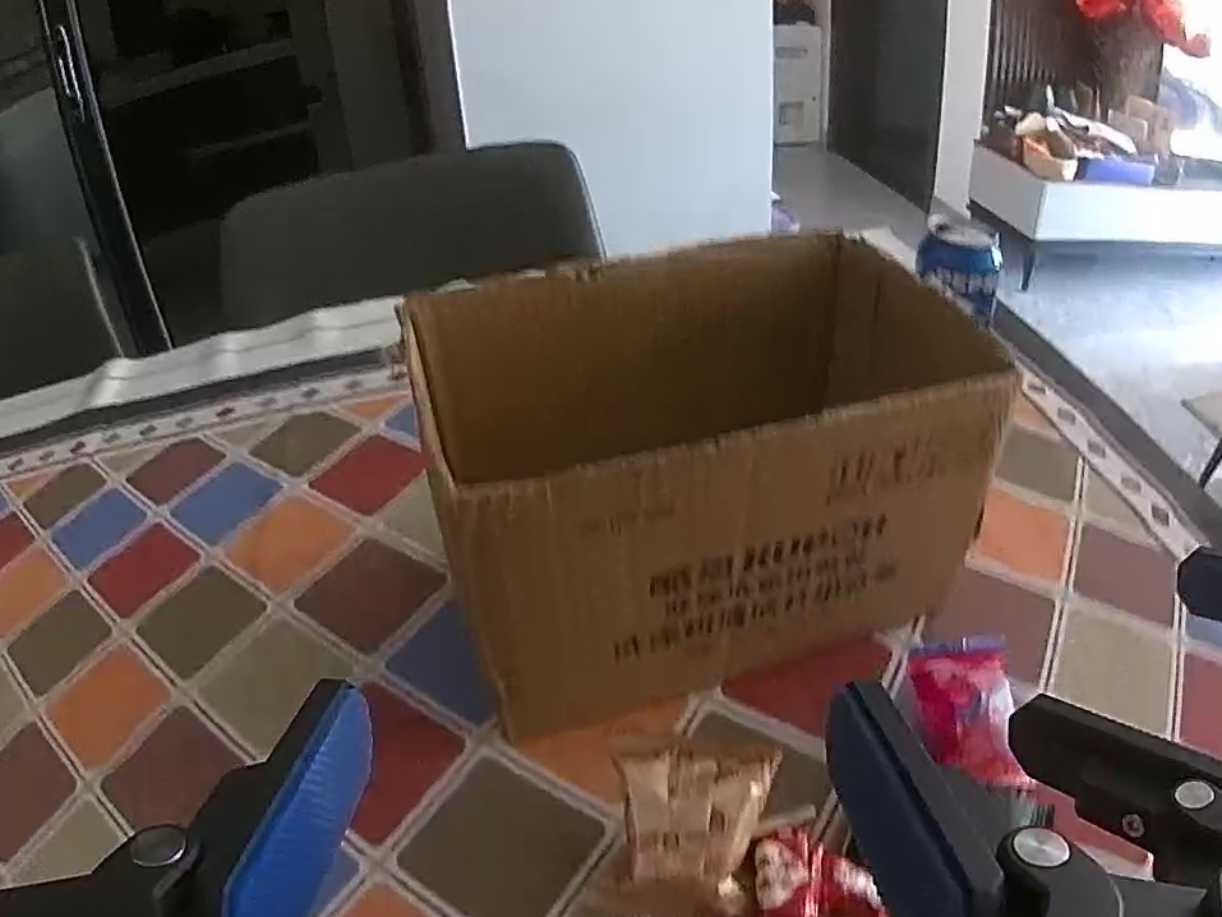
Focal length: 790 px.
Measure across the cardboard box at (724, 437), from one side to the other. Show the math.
Actual size: about 19.9 cm
Edge pixels: (688, 249), (768, 662)
Apparent size = sqrt((768 - 688)^2 + (662 - 249)^2) = 421 px
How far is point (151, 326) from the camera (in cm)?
147.8
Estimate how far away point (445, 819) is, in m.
0.312
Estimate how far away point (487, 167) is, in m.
0.709
